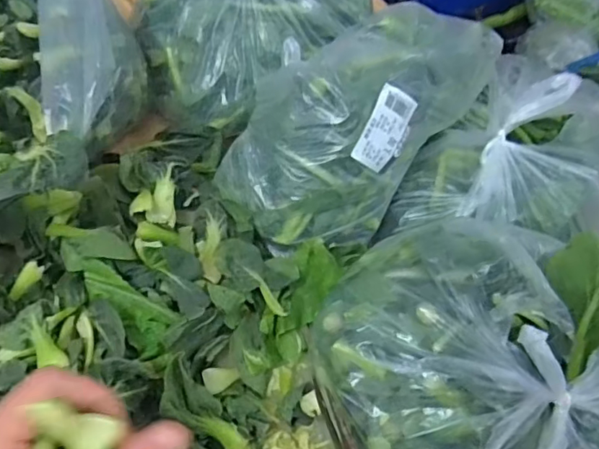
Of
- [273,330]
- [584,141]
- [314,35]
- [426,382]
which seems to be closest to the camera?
[426,382]

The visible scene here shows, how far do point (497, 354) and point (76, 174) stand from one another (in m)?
0.268

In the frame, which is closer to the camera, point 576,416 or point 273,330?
point 576,416

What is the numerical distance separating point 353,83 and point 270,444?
247 millimetres

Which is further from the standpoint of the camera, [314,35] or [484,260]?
[314,35]

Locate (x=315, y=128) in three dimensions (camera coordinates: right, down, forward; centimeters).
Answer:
(1.1, -6.6, 37.7)

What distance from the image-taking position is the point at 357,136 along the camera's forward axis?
14.66 inches

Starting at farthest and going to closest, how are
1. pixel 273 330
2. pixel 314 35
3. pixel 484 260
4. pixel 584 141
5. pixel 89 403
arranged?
pixel 314 35 > pixel 584 141 > pixel 273 330 > pixel 484 260 > pixel 89 403

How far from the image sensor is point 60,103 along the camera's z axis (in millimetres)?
347

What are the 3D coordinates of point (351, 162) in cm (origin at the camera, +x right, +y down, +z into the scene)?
(3.6, -4.2, 37.7)

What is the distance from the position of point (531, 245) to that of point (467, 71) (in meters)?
0.152

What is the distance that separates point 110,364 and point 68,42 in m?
0.220

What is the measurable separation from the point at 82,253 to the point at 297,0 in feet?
0.948

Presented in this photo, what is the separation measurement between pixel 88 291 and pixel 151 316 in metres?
0.047

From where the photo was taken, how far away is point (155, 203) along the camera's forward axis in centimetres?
40.0

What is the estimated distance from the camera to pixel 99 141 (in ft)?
1.449

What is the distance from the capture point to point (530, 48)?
1.423 metres

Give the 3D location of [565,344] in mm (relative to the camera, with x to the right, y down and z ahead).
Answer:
(149, 68, 310)

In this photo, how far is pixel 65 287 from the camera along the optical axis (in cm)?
35.3

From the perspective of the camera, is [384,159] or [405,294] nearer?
[405,294]

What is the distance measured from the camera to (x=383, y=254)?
37.0 cm

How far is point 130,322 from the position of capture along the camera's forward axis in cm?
35.4

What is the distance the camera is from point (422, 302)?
1.090 feet
